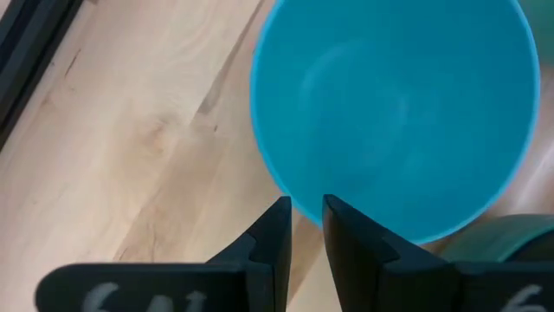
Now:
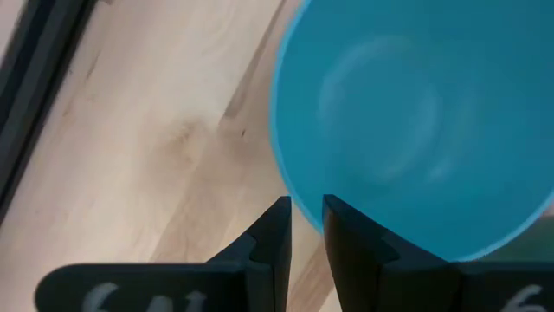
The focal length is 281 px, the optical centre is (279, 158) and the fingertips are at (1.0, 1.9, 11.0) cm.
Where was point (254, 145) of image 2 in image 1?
[225, 139]
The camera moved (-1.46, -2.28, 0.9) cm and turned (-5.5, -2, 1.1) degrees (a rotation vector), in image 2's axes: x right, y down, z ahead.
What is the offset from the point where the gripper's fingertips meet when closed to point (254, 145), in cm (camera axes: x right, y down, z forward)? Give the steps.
Match in image 1: (225, 139)
Lens distortion: small
Corrected for the turn = (225, 139) rotated by (5.5, 2, -1.1) degrees = (234, 113)
Shift in y = 113 - 145 = -32 px
Pixels from centre = 113 - 158 = -45 px
Depth = (focal length · move down - pixels from centre · move ahead) / shift = (281 · (-2.28) - (-45) · 0.9) / (-32) = (-640.68 - (-40.5)) / (-32) = -600.18 / (-32) = 18.8 cm
Right of the camera = (x - centre x) · depth / focal length = (254 - 279) · 18.8 / 281 = -1.7 cm
Down from the camera = (y - centre y) · depth / focal length = (145 - 158) · 18.8 / 281 = -0.9 cm
From the fingertips = (right, down, depth) - fingertips = (-1.7, -0.9, 18.8) - (1.0, 1.9, 11.0) = (-2.7, -2.8, 7.8) cm
Between the fingers? no
